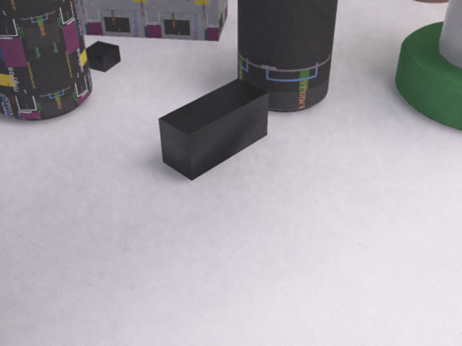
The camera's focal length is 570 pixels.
For the spot at pixel column 14, row 29 versus the spot at pixel column 116, row 26, closer to the camera is the spot at pixel column 14, row 29.
The estimated distance from the block at column 214, row 127 to the spot at pixel column 14, row 29 is 15 cm.
A string stretched from the spot at pixel column 401, row 136 to the spot at pixel column 46, row 110 would measure 27 cm.
From the spot at pixel column 116, row 26 to the spot at pixel column 247, row 137 it is 22 cm.
The distance separating the spot at pixel column 93, row 39 and the spot at pixel column 209, row 21 is roughly 12 cm.
From where the picture was taken, the spot at pixel column 401, row 136 is about 42 cm away.
The block at column 214, row 127 appears at a camera distance of 37 cm.
The spot at pixel column 247, row 137 sits 41 cm from the camera.
